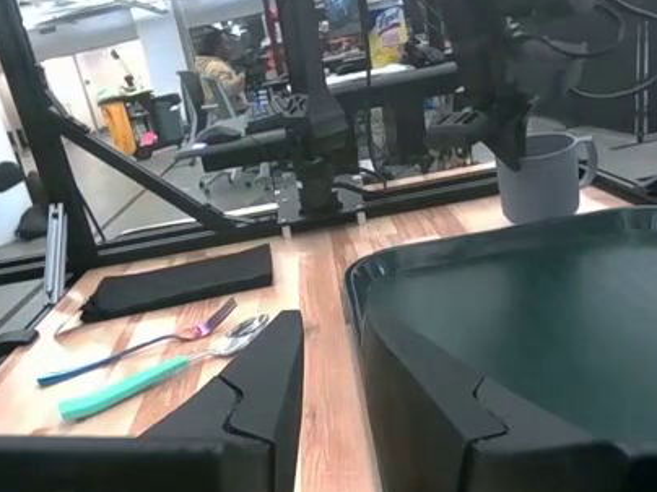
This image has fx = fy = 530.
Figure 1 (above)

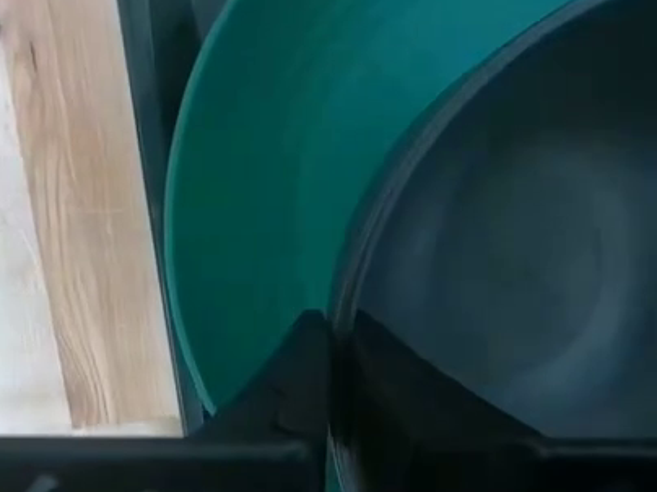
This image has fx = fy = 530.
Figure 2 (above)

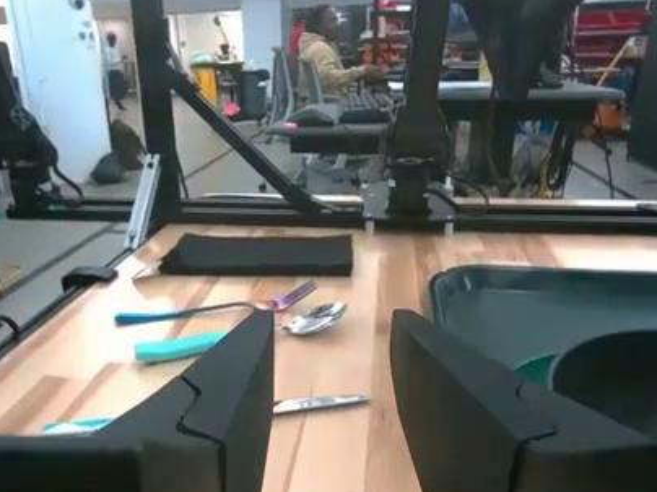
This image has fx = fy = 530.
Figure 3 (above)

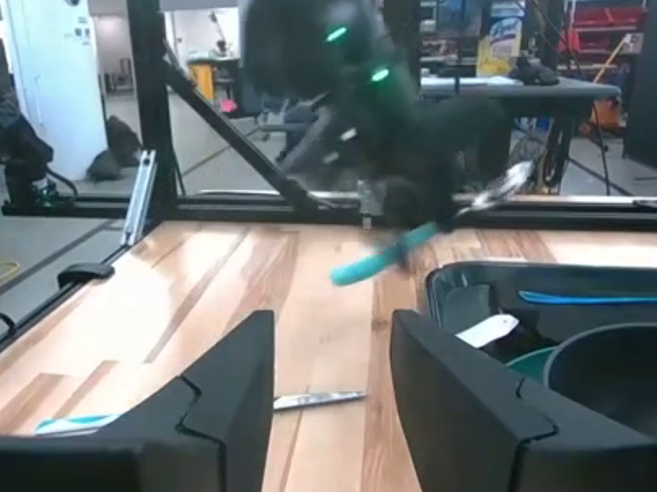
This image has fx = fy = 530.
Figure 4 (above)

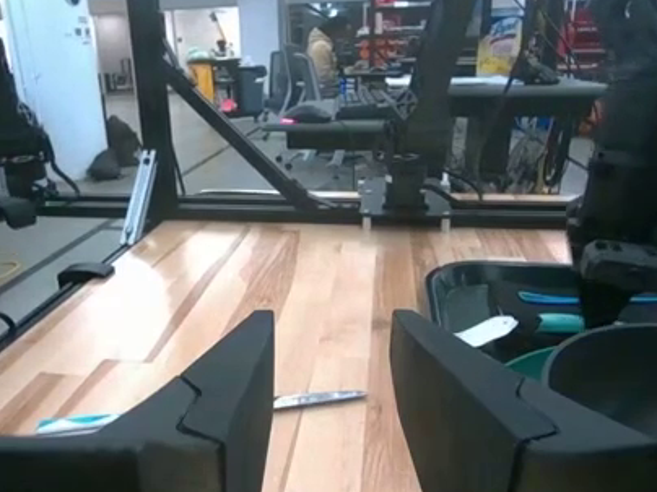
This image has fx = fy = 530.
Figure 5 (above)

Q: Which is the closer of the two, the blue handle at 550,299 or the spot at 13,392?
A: spot at 13,392
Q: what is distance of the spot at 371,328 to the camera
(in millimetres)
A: 493
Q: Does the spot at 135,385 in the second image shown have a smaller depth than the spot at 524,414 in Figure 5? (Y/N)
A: N
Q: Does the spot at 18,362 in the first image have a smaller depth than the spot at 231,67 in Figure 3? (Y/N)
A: Y
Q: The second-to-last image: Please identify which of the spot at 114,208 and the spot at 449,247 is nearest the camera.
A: spot at 449,247
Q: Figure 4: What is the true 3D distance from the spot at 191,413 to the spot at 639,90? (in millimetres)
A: 5362
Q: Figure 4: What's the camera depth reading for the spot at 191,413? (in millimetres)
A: 63
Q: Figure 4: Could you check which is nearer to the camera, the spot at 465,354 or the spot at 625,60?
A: spot at 465,354
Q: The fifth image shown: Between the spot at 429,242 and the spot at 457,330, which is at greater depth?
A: spot at 429,242
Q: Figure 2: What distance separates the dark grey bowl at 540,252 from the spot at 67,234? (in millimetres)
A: 158
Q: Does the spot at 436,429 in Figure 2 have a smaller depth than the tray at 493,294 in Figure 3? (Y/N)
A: Y
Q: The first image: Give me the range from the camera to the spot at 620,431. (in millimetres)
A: 321
